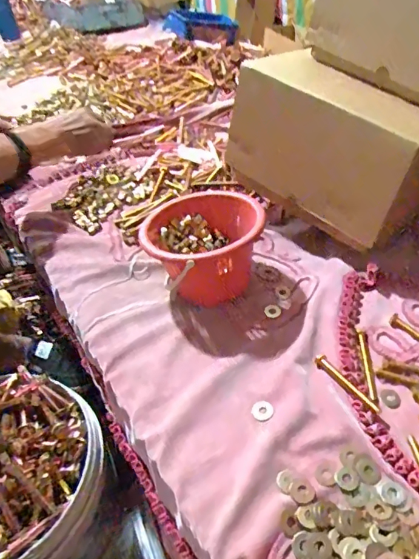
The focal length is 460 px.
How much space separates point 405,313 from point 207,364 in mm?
293

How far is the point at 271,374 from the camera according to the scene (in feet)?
1.915

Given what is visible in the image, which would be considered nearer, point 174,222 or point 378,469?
point 378,469

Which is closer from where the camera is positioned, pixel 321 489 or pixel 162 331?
pixel 321 489

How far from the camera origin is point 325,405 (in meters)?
0.542

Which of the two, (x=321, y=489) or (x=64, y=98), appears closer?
(x=321, y=489)

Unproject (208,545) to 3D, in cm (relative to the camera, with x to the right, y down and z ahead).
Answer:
(-0.1, 26.5, 45.6)

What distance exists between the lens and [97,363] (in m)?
0.648

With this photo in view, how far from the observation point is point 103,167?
0.978 m

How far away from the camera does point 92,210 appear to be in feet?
2.850

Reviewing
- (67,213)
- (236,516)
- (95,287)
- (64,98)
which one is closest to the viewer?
(236,516)

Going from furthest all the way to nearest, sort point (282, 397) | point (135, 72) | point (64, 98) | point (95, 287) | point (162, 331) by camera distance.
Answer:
point (135, 72) > point (64, 98) > point (95, 287) > point (162, 331) > point (282, 397)

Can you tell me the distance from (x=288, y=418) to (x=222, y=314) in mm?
181

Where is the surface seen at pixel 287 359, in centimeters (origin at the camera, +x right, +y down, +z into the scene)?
(10.2, 10.4, 59.6)

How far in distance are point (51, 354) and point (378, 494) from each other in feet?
2.349

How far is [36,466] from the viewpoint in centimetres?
61.7

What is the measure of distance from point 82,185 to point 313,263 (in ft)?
1.592

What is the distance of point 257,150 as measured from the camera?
793mm

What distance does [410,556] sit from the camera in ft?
1.372

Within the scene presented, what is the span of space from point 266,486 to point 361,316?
27.5 centimetres

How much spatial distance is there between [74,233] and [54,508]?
458 mm

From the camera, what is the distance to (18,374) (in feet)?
2.365

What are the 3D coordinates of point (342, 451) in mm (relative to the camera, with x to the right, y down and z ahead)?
(148, 192, 502)
